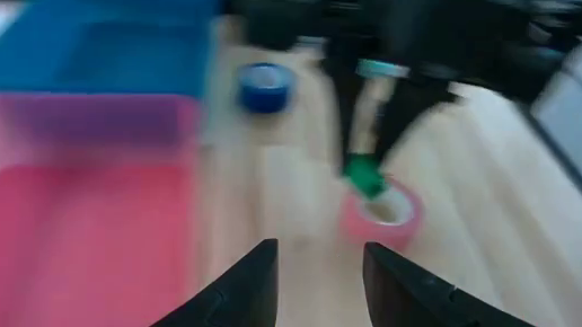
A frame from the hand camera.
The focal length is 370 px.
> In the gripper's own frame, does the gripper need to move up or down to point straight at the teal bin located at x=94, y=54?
Up
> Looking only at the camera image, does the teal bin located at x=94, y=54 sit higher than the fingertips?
Yes
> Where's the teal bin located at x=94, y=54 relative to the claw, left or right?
Left
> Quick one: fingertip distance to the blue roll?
29.7 cm
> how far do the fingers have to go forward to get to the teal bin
35.7 cm
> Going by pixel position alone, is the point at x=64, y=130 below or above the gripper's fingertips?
Above
